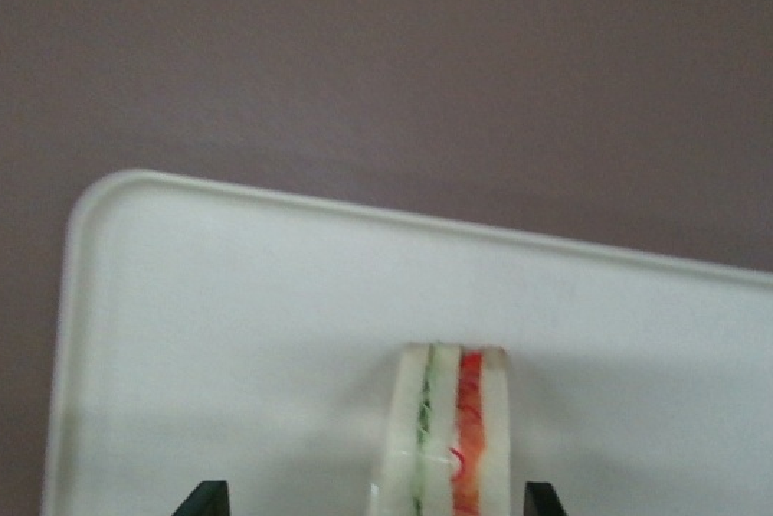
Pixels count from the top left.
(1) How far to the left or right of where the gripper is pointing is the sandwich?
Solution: right by 1.9 cm
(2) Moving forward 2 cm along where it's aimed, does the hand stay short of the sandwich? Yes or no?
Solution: yes
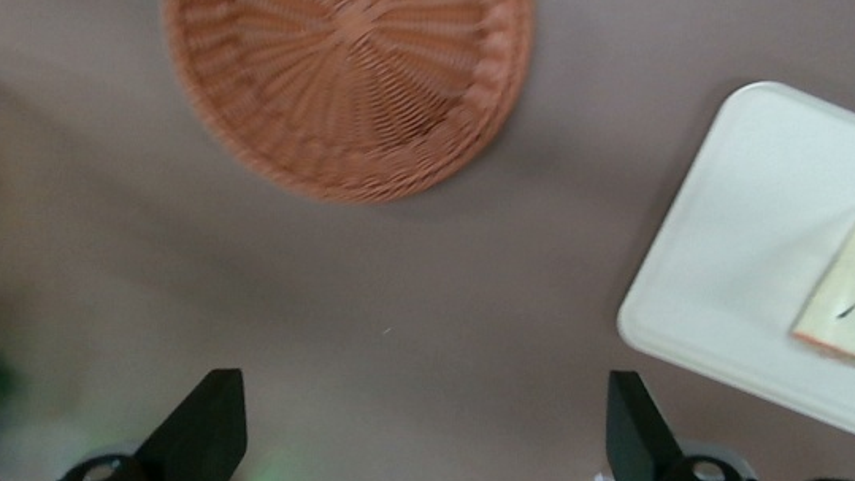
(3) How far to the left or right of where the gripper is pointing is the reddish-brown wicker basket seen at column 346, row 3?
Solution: left by 9.6 cm
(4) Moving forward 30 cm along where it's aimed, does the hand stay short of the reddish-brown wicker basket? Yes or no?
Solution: yes
